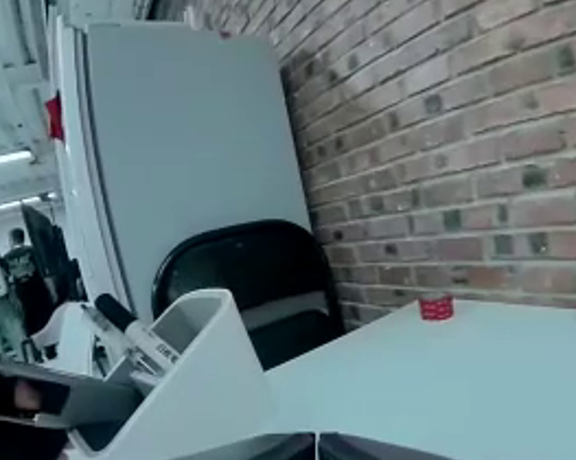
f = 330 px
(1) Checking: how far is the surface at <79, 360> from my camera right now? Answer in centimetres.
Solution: 87.6 cm
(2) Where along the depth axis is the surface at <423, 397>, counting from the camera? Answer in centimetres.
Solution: 33.5 cm
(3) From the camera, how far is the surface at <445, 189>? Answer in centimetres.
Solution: 62.5 cm
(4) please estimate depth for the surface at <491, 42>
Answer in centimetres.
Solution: 48.5 cm
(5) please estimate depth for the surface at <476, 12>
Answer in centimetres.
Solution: 49.3 cm
